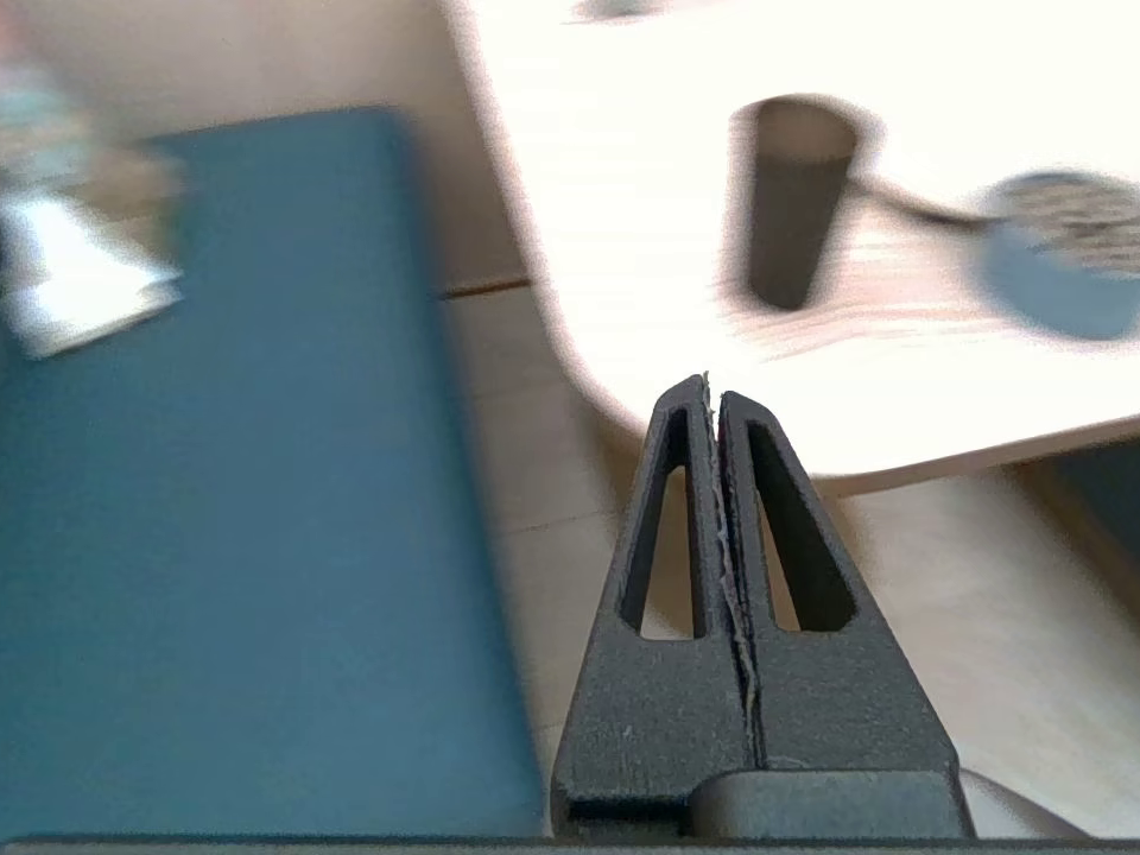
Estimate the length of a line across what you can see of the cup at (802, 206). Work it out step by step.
Real span ~ 12.6 cm
Edge pixels: (801, 307), (804, 97)
Span in the image = sqrt((804 - 801)**2 + (307 - 97)**2) = 210 px
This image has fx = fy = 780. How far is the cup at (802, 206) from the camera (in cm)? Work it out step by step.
Distance = focal length * real span / span in the image = 780 * 12.6 / 210 = 46.8 cm
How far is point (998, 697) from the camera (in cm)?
110.2
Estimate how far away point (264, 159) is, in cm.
116.1
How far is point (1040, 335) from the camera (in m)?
0.500
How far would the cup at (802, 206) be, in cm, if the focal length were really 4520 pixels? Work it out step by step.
Distance = focal length * real span / span in the image = 4520 * 12.6 / 210 = 271.2 cm
